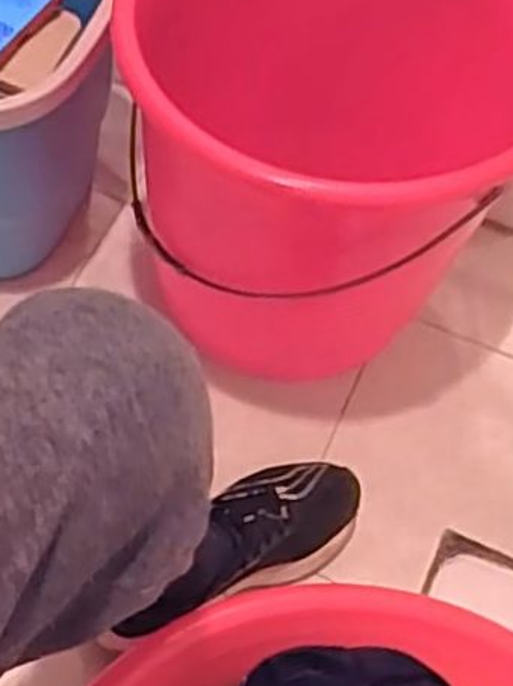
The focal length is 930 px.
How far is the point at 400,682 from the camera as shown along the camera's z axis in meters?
0.68

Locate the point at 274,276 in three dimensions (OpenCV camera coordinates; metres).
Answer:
(0.014, -0.053, 0.817)

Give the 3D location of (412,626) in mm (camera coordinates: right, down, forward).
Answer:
(114, 208, 677)

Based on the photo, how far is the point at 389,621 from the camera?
0.68 meters

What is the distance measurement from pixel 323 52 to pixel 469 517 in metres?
0.45

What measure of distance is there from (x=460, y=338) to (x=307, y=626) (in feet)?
1.43

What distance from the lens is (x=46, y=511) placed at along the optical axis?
31.9cm

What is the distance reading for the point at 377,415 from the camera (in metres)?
0.94

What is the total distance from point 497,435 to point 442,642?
318 mm

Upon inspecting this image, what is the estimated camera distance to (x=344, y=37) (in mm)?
905

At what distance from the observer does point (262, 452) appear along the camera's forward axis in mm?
902

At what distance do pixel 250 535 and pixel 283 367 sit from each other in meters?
0.21

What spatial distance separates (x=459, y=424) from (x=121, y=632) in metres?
0.41

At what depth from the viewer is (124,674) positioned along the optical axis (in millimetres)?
613

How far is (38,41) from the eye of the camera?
807 millimetres

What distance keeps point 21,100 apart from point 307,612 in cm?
45.4

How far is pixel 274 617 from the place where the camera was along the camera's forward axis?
659mm

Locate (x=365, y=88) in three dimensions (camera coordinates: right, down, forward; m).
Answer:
(0.096, -0.227, 0.920)
